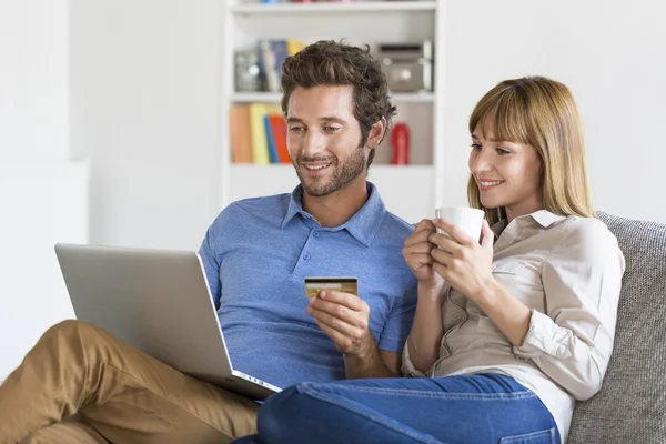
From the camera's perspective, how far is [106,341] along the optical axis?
5.67ft

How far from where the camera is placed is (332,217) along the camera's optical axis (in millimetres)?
2238

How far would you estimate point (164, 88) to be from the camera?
4531 millimetres

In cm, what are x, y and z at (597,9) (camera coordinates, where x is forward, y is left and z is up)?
(417, -118, 95)

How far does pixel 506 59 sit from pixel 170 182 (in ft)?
5.57

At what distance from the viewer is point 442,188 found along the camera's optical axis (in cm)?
431

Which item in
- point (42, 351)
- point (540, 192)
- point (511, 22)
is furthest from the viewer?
point (511, 22)

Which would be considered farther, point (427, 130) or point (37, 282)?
point (427, 130)

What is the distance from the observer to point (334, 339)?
1875mm

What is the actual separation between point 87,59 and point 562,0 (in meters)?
2.28

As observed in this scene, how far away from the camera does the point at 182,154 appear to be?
14.9 ft

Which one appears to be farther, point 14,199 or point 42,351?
point 14,199

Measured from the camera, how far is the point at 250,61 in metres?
4.53

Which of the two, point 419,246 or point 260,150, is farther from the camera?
point 260,150

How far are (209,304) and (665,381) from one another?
832mm

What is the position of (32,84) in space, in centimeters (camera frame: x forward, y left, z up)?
(420, 135, 62)

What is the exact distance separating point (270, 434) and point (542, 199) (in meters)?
0.81

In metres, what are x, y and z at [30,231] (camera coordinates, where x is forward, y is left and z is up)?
(3.66, 1.18, -0.04)

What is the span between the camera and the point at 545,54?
4223mm

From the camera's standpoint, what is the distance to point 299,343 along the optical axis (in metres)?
2.07

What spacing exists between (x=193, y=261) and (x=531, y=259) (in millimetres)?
680

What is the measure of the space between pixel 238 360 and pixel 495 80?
8.42 ft

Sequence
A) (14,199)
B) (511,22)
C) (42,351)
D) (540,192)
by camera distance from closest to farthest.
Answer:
(42,351)
(540,192)
(14,199)
(511,22)
